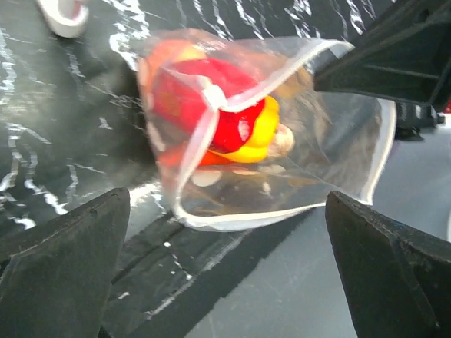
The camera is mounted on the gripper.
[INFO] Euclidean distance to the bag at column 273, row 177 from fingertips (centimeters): 18
